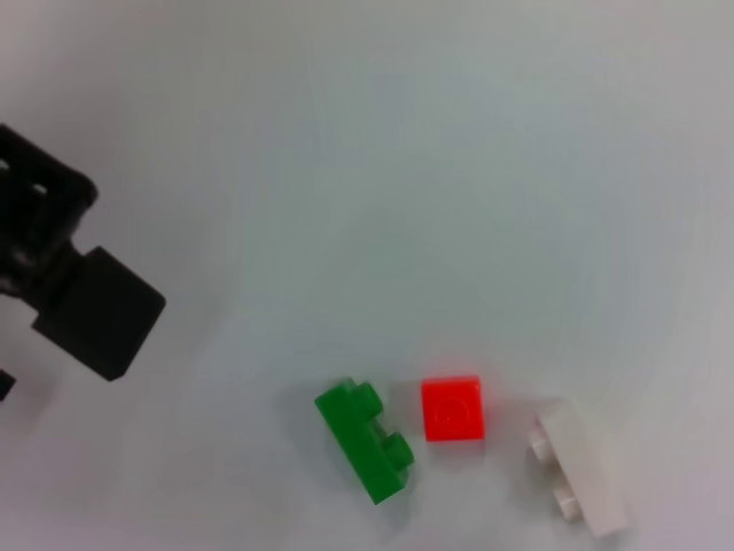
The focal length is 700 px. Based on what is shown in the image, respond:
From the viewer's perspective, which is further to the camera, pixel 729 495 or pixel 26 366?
pixel 26 366

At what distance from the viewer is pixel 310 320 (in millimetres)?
198

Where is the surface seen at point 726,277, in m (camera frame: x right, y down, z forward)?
(0.094, -0.001, 0.181)

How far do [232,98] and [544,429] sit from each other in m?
0.125

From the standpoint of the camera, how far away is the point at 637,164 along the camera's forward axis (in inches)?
7.25

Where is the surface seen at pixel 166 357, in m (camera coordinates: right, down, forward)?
(-0.056, 0.023, 0.204)

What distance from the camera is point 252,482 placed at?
20.0cm

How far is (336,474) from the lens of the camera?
0.645 ft

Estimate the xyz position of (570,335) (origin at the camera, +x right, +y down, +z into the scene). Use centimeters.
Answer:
(5.6, 1.5, 18.7)

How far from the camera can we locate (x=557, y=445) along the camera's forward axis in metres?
0.175

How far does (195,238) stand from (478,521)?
0.368 ft

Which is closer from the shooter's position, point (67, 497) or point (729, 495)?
point (729, 495)

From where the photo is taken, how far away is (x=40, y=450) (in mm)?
210

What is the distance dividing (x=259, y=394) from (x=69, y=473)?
0.063 metres

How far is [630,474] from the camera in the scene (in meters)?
0.184

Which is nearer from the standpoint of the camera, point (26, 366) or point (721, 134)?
point (721, 134)

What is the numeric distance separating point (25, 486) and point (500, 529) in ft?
0.457

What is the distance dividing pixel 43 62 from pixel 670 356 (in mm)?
196

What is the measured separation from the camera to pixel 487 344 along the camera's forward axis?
19.0 centimetres

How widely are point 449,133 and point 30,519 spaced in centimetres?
16.7

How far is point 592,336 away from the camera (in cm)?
18.6
